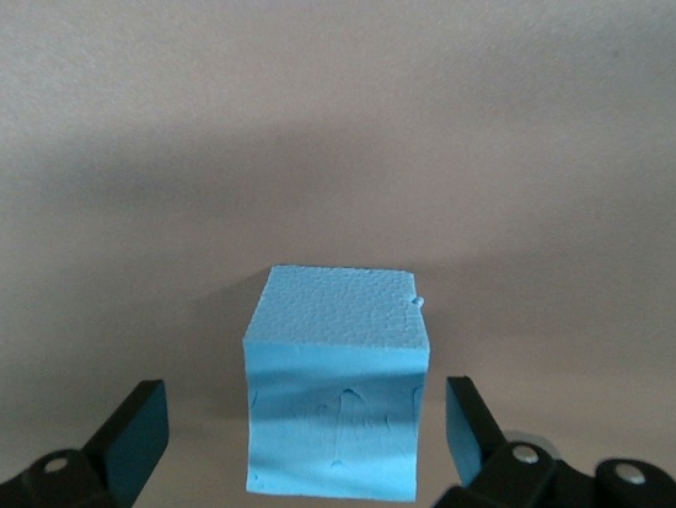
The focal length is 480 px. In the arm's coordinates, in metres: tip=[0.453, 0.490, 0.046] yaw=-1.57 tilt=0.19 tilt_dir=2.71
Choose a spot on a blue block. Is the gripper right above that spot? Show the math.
Blue block: pixel (337, 341)
Spot straight below the gripper: (307, 387)
Gap right in the picture ≈ 0.011 m
Gap up in the picture ≈ 0.026 m
Picture right, in the arm's axes = (cos(yaw), sin(yaw)) = (cos(-1.57), sin(-1.57)) = (0.001, -1.000)
Picture up, in the arm's axes = (-sin(yaw), cos(yaw)) = (1.000, 0.001)
Move = gap right · picture right + gap up · picture up = 0.011 · (0.001, -1.000) + 0.026 · (1.000, 0.001) = (0.026, -0.011) m
New position = tip + move = (0.453, 0.490) + (0.026, -0.011) = (0.479, 0.479) m
Distance to move = √(0.026² + (-0.011)²) = 0.028 m
Lined up (within 0.02 m)? 0.028 ≥ 0.02, so no
